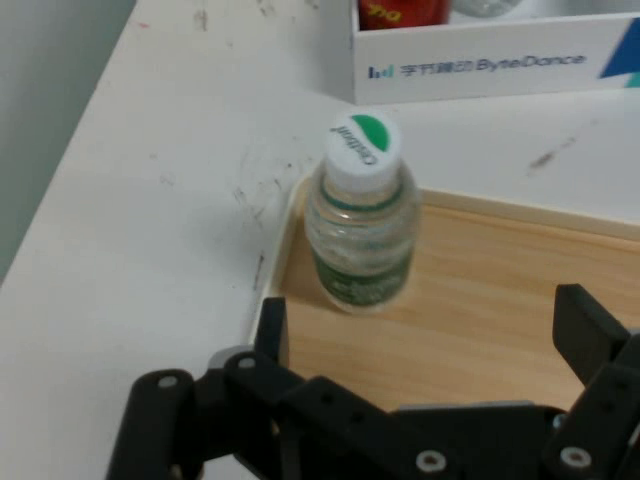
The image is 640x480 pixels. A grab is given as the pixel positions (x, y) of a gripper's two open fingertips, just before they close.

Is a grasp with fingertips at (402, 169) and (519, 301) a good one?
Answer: No

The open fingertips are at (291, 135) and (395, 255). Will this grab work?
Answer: Yes

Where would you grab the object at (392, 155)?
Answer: [[294, 195], [427, 190]]

